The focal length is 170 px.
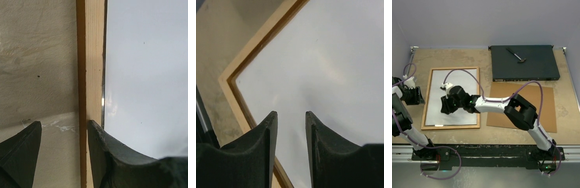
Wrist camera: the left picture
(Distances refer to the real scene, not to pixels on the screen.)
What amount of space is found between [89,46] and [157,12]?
0.080 metres

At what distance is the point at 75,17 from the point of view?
13.5 centimetres

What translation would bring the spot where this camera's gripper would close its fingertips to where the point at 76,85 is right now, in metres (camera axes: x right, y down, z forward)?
(0.009, -0.034, 0.010)

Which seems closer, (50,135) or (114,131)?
(50,135)

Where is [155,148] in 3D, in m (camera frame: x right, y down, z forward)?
(0.079, 0.071, 0.230)

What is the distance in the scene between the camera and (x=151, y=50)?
174 millimetres

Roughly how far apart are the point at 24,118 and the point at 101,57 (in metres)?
0.086

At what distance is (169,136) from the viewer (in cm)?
23.1

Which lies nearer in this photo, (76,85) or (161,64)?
(76,85)

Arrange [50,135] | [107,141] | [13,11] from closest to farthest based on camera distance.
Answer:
1. [107,141]
2. [13,11]
3. [50,135]

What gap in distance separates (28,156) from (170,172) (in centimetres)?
8.4

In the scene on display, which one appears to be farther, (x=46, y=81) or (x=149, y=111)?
(x=149, y=111)

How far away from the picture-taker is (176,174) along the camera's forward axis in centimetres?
3.3

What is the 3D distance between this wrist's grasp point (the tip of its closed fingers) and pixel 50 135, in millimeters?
28

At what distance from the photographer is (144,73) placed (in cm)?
18.0

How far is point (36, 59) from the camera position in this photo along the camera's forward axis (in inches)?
5.25

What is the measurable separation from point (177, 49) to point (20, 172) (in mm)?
184

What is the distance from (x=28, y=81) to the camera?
0.136 m

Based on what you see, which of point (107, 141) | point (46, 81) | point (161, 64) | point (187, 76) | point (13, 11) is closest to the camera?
point (107, 141)

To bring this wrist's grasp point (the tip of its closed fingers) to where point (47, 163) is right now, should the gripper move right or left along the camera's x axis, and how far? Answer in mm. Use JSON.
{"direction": "left", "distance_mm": 23}

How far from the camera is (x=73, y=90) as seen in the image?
6.15 inches

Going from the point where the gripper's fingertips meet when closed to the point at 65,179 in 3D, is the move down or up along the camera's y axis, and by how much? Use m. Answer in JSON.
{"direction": "down", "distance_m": 0.074}

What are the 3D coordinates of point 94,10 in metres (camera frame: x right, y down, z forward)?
(0.000, -0.060, 0.120)

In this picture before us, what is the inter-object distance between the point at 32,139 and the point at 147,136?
154 mm

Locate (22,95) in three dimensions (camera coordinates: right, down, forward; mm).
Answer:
(-61, 1, 139)

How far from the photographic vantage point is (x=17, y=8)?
0.380 ft

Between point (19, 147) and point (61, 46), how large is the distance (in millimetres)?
89
